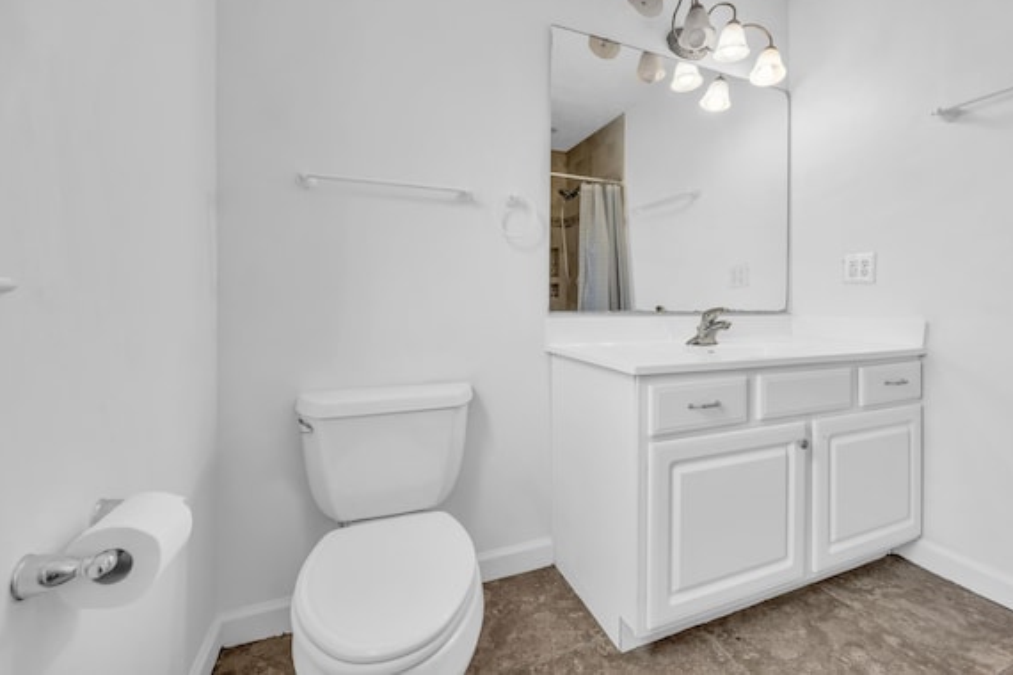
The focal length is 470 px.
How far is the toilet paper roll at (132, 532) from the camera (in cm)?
58.4
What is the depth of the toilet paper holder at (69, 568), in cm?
54.7
